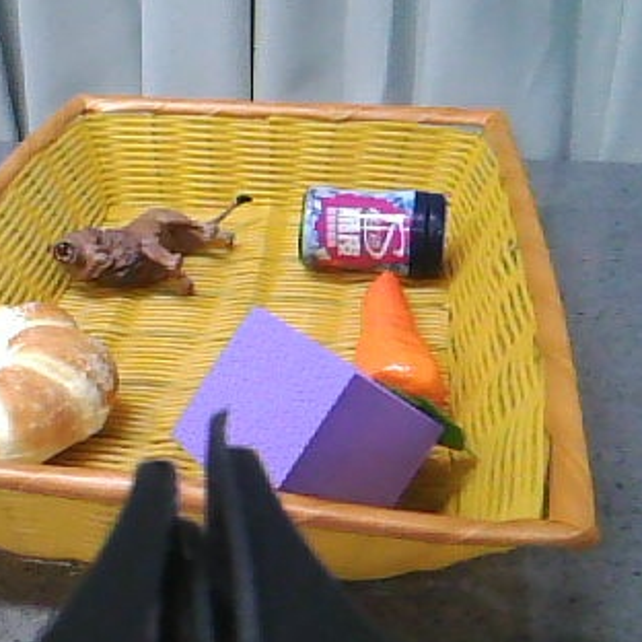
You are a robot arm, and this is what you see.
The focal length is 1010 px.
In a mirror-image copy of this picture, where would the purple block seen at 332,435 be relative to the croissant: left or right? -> left
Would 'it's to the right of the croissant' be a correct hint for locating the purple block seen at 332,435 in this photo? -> yes
